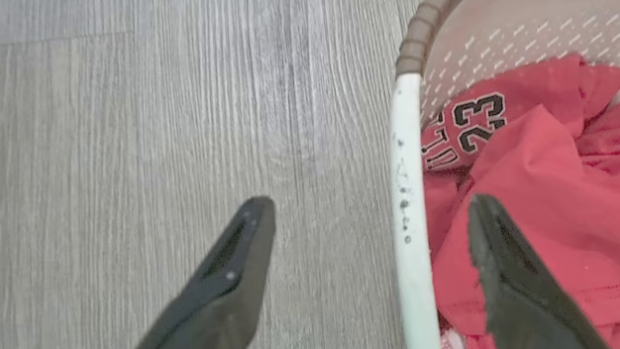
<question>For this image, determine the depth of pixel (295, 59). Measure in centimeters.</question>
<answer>33.9 centimeters.</answer>
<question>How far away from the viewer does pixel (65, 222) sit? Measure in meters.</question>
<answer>0.327 meters.</answer>
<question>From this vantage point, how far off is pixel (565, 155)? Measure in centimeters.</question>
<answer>22.6 centimeters.</answer>
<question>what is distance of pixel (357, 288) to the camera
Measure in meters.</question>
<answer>0.306 meters.</answer>
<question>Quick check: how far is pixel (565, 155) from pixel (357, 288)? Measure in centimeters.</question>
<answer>14.9 centimeters.</answer>
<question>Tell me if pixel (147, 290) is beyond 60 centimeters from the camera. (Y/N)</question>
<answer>N.</answer>
